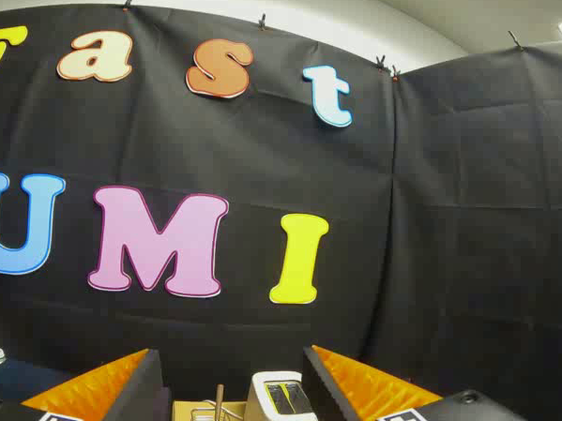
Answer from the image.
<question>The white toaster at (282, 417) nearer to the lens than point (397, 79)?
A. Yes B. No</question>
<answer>A</answer>
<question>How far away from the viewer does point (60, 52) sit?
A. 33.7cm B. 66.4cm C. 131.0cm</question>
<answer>B</answer>
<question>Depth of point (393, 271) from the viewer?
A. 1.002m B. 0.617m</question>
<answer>A</answer>
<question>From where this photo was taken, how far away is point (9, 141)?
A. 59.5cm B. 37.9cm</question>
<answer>A</answer>
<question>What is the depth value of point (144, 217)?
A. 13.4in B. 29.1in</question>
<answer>B</answer>
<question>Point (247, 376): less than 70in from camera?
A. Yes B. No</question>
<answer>A</answer>
